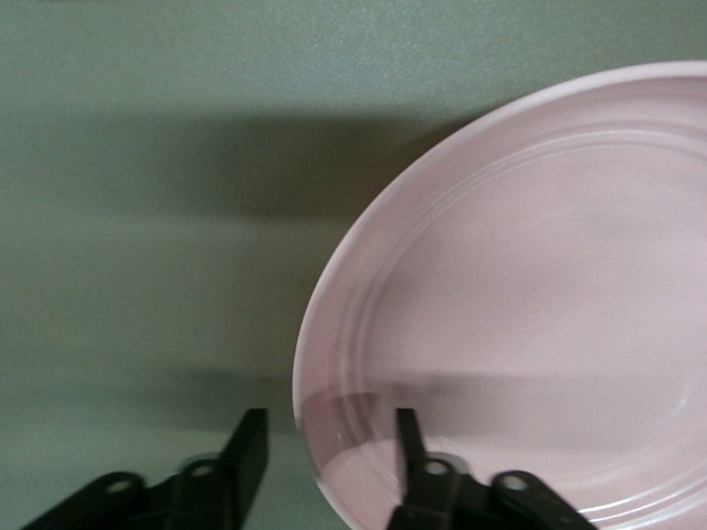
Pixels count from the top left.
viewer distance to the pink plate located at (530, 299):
14.5 cm.
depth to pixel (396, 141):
12.9 cm.
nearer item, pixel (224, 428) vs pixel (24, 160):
Pixel (24, 160).
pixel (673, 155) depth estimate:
12.8 cm.
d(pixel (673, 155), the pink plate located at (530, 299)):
6.0 cm.
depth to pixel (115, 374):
16.0 cm.
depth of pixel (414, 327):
15.0 cm.
